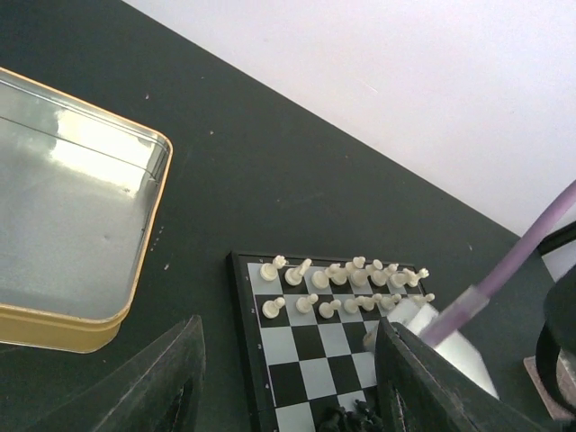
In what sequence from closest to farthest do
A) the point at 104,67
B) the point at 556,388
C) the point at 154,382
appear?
the point at 154,382 < the point at 556,388 < the point at 104,67

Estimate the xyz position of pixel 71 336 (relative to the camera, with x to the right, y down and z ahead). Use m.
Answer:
(-0.135, 0.073, 0.217)

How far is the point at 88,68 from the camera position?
1.316 feet

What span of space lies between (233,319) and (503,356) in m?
0.43

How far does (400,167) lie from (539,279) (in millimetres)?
399

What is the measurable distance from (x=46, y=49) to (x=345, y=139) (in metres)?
0.45

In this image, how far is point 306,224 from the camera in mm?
445

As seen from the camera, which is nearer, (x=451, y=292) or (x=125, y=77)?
(x=125, y=77)

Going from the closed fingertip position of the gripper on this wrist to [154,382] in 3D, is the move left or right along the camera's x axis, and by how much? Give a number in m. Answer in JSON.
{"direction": "left", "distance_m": 0.025}

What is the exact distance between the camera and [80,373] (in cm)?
23.4

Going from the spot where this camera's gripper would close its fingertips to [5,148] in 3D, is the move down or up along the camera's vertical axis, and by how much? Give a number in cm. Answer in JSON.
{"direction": "up", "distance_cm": 9.3}

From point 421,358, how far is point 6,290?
278 millimetres

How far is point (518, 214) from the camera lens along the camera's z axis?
840mm

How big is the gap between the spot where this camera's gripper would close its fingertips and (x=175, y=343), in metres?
0.03

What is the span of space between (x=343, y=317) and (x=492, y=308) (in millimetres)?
353

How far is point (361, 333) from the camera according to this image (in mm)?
367

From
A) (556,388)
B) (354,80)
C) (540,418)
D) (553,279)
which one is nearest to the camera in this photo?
(556,388)

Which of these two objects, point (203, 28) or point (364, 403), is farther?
point (203, 28)

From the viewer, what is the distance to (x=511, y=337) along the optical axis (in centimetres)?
55.4

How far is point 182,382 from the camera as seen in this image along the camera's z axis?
79 millimetres

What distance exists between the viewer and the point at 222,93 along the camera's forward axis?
0.52 meters

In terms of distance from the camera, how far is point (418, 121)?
67.0 cm

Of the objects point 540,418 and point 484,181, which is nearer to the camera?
point 540,418

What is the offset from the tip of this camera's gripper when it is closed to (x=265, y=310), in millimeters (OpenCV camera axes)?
(-22, 50, 220)

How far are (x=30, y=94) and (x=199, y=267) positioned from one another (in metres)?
0.20

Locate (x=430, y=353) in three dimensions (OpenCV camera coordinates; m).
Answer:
(0.029, 0.028, 0.072)

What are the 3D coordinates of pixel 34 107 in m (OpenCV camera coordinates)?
(-0.216, -0.094, 0.296)
